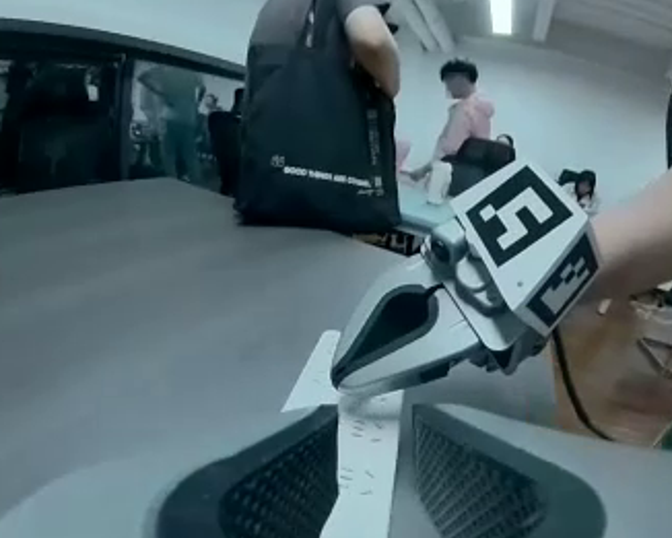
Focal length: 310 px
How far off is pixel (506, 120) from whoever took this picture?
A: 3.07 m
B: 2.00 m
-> A
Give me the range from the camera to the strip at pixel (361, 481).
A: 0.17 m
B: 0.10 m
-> A
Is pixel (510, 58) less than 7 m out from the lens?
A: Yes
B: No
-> A
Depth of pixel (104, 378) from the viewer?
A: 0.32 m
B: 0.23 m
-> B
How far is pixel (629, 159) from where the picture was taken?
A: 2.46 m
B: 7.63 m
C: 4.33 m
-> A
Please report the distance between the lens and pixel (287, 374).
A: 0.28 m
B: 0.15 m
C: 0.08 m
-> A
